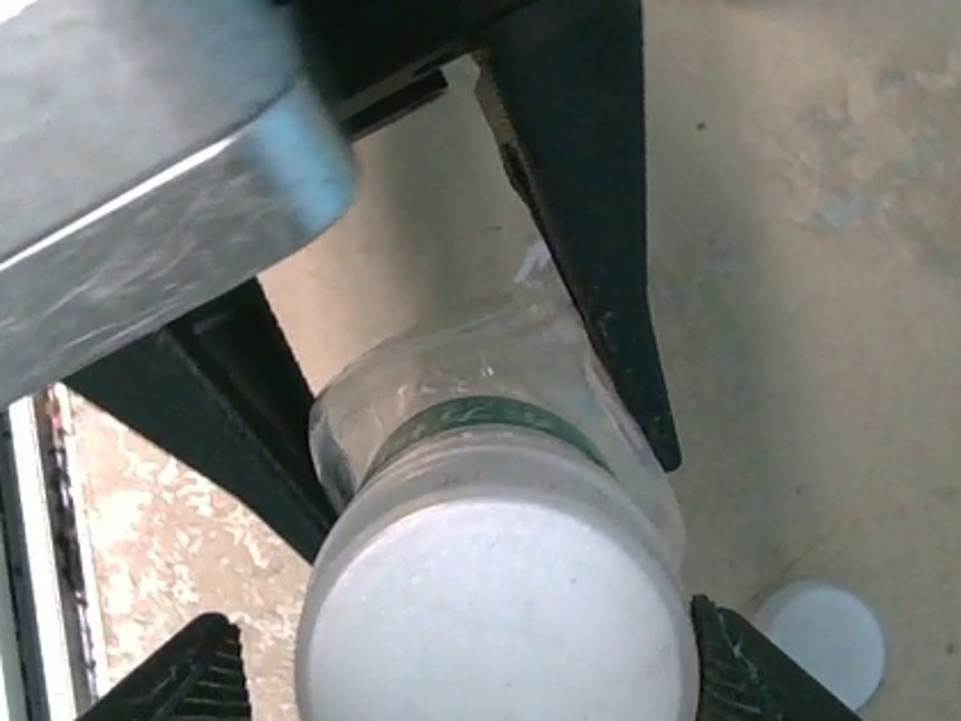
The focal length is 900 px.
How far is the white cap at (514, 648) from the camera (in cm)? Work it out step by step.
True span ~ 3.8 cm
Edge pixels: (298, 648), (694, 648)
Apparent span = 694 - 298 = 396 px
Distance = focal length * true span / apparent span = 900 * 3.8 / 396 = 8.6 cm
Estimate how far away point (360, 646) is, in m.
0.085
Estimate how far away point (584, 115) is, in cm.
11.6
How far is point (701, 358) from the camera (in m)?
0.291
